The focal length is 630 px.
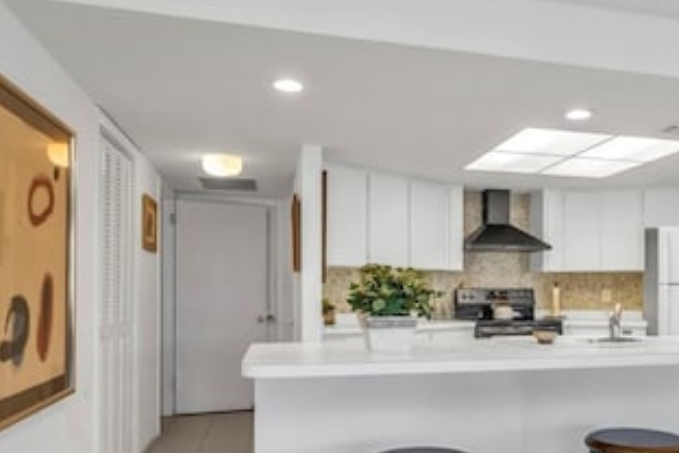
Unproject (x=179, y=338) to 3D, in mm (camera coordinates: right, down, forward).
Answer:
(-1433, 1070, 6108)

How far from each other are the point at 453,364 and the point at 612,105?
6.14 feet

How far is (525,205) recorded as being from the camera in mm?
6074

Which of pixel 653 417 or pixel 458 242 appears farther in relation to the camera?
pixel 458 242

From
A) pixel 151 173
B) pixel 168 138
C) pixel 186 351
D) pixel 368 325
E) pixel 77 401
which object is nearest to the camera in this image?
pixel 368 325

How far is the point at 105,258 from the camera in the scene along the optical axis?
380 cm

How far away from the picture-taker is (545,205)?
18.7 ft

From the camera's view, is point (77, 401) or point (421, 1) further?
point (77, 401)

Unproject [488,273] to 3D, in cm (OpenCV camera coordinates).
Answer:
(150, 47, 603)

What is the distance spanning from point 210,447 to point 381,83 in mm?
3097

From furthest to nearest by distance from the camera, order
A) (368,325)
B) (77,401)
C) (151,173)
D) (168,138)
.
(151,173) > (168,138) > (77,401) > (368,325)

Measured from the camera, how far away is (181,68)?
2957mm

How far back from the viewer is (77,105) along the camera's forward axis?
3.24 metres

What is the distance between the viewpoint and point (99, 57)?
2.88 m

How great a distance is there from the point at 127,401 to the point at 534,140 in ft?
10.4

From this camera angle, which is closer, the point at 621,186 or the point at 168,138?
the point at 168,138

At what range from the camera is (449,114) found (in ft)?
11.4

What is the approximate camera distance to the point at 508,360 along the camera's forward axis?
2079 mm

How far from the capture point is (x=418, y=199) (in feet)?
17.6

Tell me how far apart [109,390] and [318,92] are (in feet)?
6.86

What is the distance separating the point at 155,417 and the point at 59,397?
2599mm

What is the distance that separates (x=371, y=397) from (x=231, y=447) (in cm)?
267

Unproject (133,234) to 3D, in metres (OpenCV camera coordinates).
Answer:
(-1.32, 0.08, 4.50)
